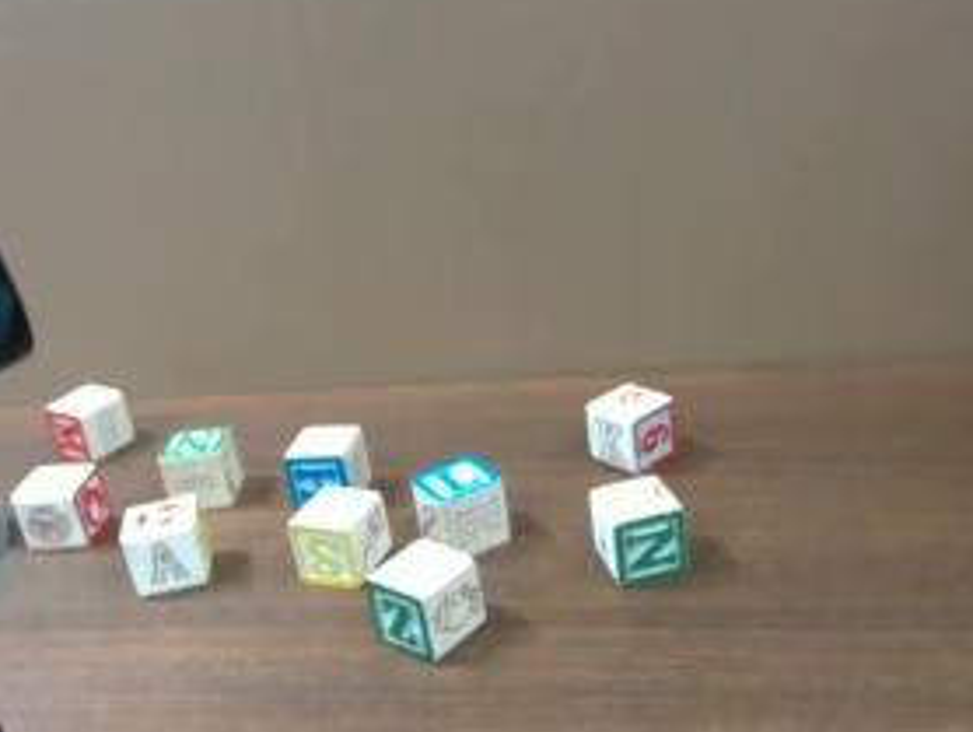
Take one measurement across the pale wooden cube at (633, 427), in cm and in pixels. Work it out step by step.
Real size ≈ 4.1 cm
Opposite edges: (589, 427), (677, 427)
Apparent size = 677 - 589 = 88 px
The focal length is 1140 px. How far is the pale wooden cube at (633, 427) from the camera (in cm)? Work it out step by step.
Depth = focal length * real size / apparent size = 1140 * 4.1 / 88 = 53.1 cm
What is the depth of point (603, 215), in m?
0.61
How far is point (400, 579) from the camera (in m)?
0.42
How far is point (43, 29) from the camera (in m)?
0.60
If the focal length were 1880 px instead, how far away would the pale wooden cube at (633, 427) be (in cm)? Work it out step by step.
Depth = focal length * real size / apparent size = 1880 * 4.1 / 88 = 87.6 cm
